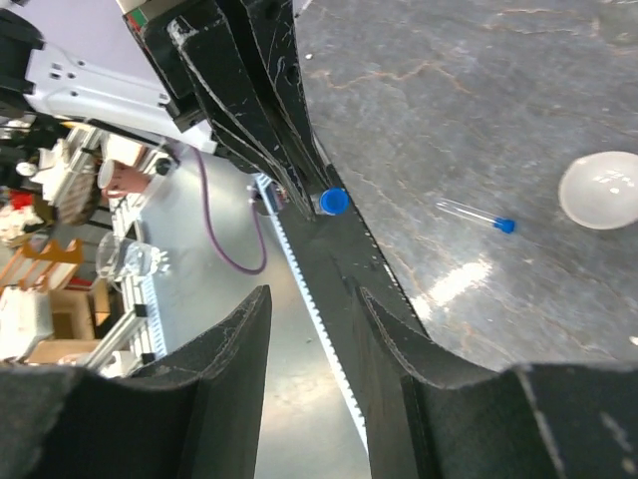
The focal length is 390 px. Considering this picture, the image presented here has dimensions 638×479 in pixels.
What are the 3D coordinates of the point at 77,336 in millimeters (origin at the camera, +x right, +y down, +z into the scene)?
(-1472, 591, 2371)

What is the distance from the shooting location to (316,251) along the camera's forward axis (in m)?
0.53

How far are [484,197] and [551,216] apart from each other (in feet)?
0.21

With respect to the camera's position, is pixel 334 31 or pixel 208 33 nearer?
pixel 208 33

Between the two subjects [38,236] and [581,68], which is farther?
[38,236]

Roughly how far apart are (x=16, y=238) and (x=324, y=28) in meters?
4.32

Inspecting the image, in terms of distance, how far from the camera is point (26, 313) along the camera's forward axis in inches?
86.57

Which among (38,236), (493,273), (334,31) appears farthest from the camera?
(38,236)

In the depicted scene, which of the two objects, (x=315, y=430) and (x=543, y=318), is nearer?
(x=543, y=318)

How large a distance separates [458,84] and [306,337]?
359 millimetres

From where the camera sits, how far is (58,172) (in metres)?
1.26

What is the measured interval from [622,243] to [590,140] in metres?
0.10

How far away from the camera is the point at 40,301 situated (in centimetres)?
229.7

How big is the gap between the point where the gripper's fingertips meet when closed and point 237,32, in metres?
0.12

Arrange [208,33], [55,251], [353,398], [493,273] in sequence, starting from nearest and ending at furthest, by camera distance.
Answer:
[208,33] < [493,273] < [353,398] < [55,251]

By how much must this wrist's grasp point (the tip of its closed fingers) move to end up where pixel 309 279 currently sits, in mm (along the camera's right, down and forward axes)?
(-8, 33, 379)

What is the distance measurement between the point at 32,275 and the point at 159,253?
215.8cm

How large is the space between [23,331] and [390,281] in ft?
8.04

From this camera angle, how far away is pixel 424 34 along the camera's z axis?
482 mm

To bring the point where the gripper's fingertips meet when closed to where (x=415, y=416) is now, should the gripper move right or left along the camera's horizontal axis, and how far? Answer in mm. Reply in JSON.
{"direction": "right", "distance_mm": 17}

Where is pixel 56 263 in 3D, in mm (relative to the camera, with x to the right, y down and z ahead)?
(-1591, 144, 2357)

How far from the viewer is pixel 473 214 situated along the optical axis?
0.40 meters

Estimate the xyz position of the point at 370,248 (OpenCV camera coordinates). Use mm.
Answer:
(65, 10, 476)

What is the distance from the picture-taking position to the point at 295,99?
0.624ft

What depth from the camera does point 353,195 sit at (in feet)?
1.67

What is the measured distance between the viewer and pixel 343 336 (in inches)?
18.76

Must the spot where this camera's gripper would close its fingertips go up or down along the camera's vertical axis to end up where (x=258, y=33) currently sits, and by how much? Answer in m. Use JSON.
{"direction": "up", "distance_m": 0.106}
